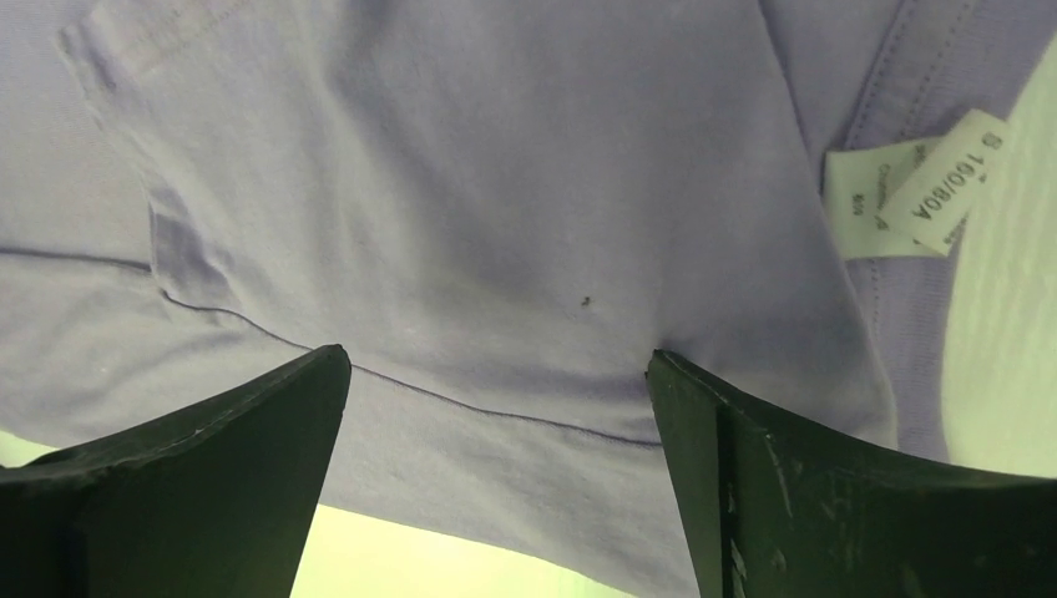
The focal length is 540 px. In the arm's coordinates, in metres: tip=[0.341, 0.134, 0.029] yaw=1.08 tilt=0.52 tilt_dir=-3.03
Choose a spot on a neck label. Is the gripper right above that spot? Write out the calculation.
Neck label: pixel (916, 187)
Spot straight below the gripper: (516, 338)
Error right in the picture ≈ 0.089 m
Error up in the picture ≈ 0.052 m
Picture right, in the arm's axes = (cos(yaw), sin(yaw)) = (cos(1.08), sin(1.08)) = (0.471, 0.882)
Picture up, in the arm's axes = (-sin(yaw), cos(yaw)) = (-0.882, 0.471)
Move = error right * picture right + error up * picture up = 0.089 * (0.471, 0.882) + 0.052 * (-0.882, 0.471) = (-0.004, 0.103) m
Goal = tip + move = (0.341, 0.134) + (-0.004, 0.103) = (0.337, 0.237) m
Distance to move = sqrt((-0.004)^2 + 0.103^2) = 0.103 m
Lined up (within 0.02 m)? 0.103 >= 0.02, so no
